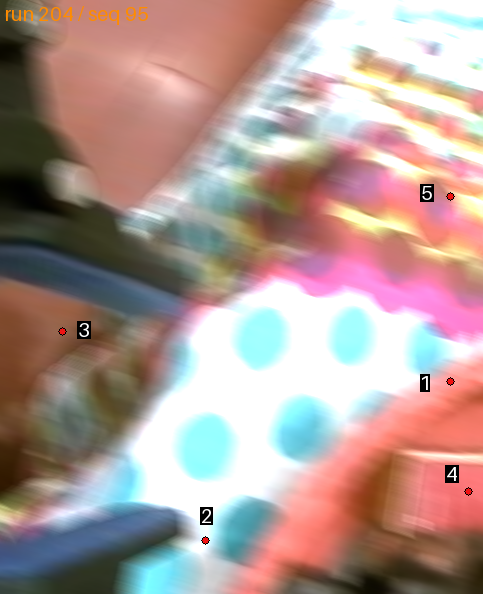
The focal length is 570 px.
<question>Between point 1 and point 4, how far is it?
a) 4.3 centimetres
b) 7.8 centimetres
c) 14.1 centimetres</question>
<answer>a</answer>
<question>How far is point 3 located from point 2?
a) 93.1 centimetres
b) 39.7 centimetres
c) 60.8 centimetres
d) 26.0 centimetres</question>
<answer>c</answer>
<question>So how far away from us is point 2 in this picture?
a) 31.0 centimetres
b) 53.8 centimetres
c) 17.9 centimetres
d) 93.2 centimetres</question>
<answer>c</answer>
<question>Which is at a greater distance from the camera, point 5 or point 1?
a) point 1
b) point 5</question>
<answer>b</answer>
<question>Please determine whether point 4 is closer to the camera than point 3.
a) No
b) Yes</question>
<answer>b</answer>
